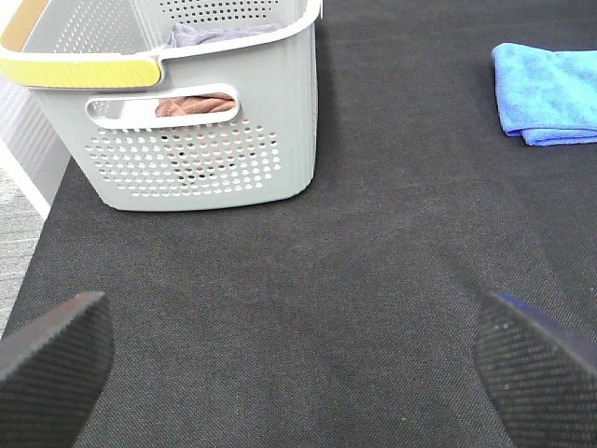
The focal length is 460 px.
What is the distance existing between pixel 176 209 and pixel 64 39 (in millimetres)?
206

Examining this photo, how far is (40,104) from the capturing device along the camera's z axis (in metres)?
0.380

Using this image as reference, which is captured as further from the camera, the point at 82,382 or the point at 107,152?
the point at 107,152

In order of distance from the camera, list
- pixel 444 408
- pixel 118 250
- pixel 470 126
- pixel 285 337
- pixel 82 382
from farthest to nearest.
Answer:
pixel 470 126 > pixel 118 250 > pixel 285 337 > pixel 444 408 > pixel 82 382

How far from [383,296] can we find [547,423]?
30.7cm

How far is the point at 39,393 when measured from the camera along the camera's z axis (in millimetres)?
87

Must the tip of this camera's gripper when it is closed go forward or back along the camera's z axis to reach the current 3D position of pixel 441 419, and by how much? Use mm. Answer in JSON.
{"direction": "forward", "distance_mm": 210}

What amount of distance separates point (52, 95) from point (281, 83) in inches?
7.13

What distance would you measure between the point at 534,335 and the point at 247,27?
62.2 centimetres

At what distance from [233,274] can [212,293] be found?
0.026m

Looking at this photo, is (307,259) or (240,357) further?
(307,259)

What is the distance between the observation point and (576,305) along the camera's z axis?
37.7 centimetres

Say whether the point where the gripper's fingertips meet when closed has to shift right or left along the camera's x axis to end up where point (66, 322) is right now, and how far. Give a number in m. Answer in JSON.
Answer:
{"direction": "left", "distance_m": 0.047}

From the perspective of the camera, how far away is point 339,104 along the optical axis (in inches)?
22.69

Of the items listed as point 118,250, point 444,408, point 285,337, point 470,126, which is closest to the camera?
point 444,408

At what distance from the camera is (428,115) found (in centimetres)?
54.9

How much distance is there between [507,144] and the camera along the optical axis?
50.6 cm

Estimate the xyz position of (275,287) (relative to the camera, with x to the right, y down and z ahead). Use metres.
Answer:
(-0.019, 0.076, 0.415)

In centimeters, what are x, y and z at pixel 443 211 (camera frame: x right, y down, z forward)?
(14.4, 0.8, 45.2)

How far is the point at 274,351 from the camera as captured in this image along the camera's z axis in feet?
1.237

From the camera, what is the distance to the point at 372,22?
2.281 ft

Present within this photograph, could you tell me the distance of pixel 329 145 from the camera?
1.740 ft

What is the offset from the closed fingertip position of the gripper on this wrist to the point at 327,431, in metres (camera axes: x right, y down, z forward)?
(0.022, 0.132, 0.212)

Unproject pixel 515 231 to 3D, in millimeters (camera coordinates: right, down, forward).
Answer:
(203, 25, 431)

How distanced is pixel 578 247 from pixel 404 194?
159mm

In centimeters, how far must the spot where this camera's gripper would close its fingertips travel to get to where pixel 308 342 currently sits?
27.1

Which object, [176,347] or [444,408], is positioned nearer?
[444,408]
